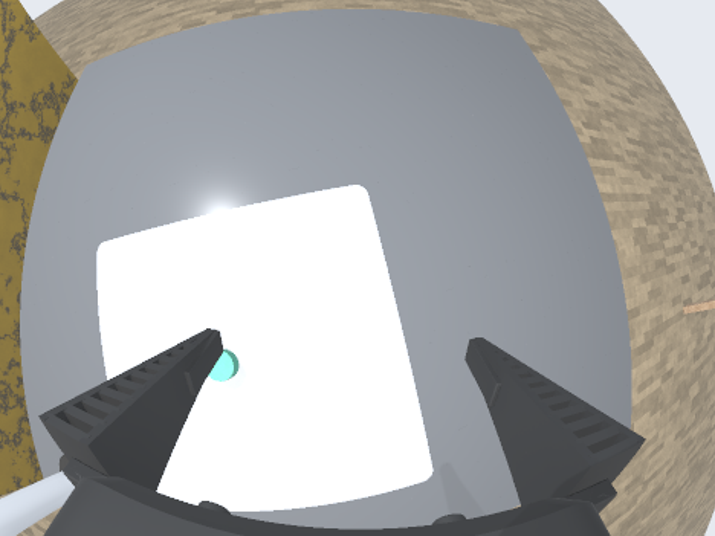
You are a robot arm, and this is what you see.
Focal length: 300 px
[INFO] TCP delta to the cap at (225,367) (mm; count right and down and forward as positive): -140, 144, 161
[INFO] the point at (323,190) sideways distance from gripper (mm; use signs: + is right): -37
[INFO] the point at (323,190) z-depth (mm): 390
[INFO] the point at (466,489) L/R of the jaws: right
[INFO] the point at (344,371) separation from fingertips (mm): 246
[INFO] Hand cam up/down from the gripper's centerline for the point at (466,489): down
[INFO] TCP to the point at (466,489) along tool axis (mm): 104
